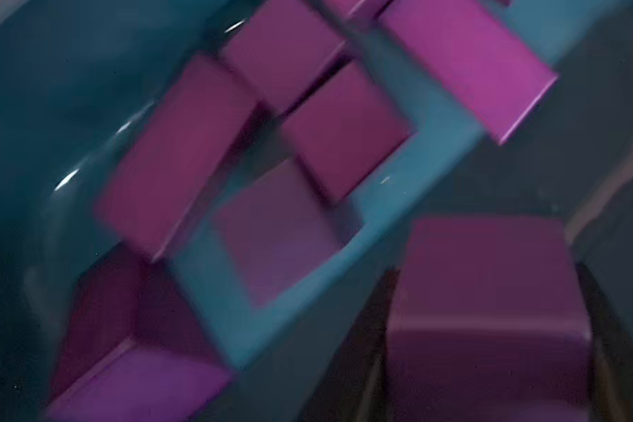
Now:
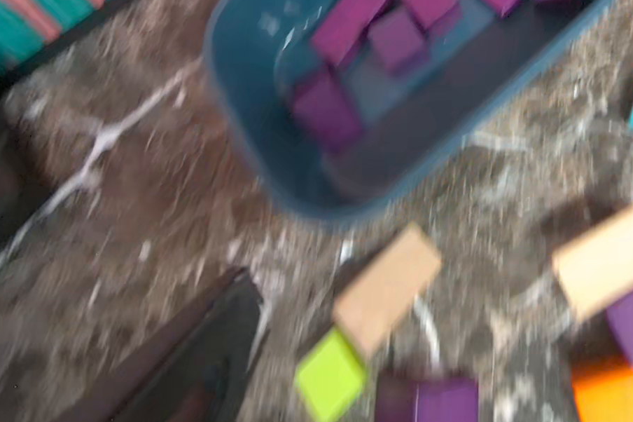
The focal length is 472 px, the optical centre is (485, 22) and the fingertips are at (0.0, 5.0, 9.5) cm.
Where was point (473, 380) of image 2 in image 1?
out of view
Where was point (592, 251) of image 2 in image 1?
out of view
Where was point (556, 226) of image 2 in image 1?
out of view
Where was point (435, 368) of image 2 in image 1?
out of view
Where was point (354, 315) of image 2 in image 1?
out of view
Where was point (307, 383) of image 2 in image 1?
out of view
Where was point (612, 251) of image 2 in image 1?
out of view
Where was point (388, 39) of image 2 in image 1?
[252, 220]
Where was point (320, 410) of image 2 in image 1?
out of view
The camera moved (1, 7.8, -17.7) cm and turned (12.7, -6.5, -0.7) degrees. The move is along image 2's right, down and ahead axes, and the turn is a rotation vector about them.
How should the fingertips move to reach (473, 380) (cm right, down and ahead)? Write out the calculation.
Match in image 1: out of view, so can't triangulate
Estimated depth ≈ 26.0 cm
Right of the camera ≈ -0.6 cm
Down from the camera ≈ 18.5 cm
Offset = (right, down, depth) − fingertips = (-0.6, 18.5, 26.0) − (0.0, 5.0, 9.5) = (-0.6, 13.5, 16.5) cm
Between the fingers? no
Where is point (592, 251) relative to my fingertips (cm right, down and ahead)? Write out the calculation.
Match in image 1: out of view, so can't triangulate
Estimated depth ≈ 25.4 cm
Right of the camera ≈ 5.8 cm
Down from the camera ≈ 11.6 cm
Offset = (right, down, depth) − fingertips = (5.8, 11.6, 25.4) − (0.0, 5.0, 9.5) = (5.8, 6.6, 15.9) cm
Between the fingers? no
